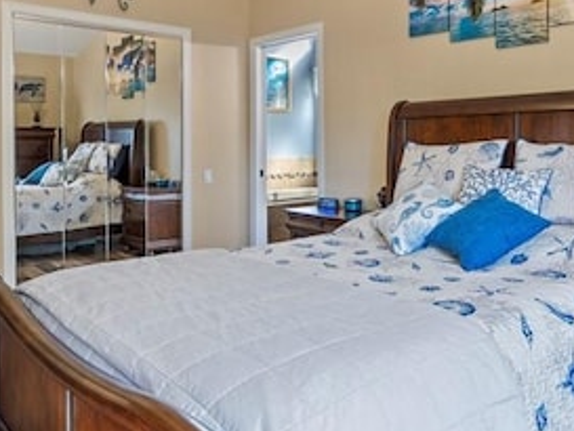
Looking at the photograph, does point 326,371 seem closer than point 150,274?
Yes

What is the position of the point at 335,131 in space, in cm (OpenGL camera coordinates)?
(37, 64, -440)

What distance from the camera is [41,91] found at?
432cm

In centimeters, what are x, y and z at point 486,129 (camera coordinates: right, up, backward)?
(113, 49, -327)

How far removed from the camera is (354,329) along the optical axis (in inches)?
62.1

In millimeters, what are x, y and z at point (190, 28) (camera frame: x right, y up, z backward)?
(-791, 1562, -4866)

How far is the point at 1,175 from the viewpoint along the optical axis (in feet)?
13.7

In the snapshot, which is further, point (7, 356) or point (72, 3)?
point (72, 3)

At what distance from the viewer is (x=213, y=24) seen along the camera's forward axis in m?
4.99

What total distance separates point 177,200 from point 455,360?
12.6 ft

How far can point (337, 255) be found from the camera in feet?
8.58

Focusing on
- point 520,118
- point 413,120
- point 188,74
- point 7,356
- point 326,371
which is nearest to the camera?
point 326,371

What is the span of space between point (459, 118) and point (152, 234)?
2.73m

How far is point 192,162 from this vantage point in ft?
16.7

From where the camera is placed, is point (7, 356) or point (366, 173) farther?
point (366, 173)

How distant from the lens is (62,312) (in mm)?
1921

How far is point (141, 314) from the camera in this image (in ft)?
5.81

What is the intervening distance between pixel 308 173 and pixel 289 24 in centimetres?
204

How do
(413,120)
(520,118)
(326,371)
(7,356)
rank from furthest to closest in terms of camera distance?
1. (413,120)
2. (520,118)
3. (7,356)
4. (326,371)

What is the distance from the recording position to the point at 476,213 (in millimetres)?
2517

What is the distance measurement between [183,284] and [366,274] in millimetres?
678

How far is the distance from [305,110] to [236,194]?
1.54m

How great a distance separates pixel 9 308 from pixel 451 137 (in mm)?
2454
